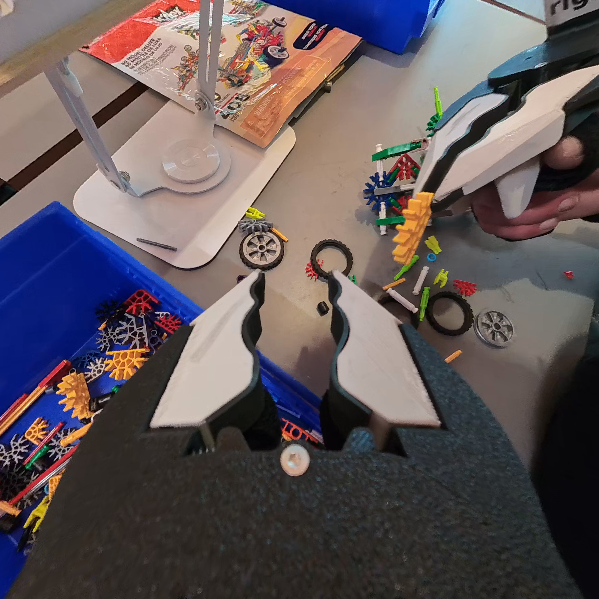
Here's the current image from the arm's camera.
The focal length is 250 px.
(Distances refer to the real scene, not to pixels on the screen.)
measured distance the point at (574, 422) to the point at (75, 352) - 434 mm
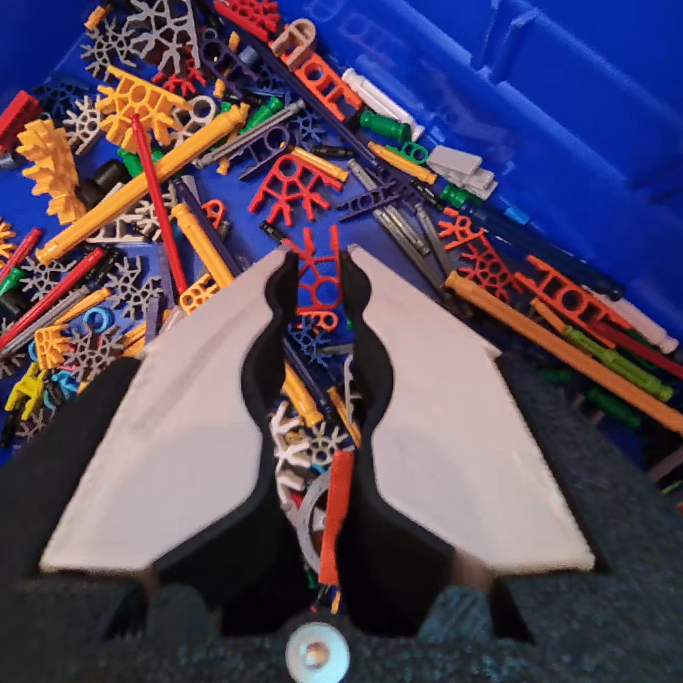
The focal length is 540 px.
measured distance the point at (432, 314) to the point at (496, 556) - 50 mm
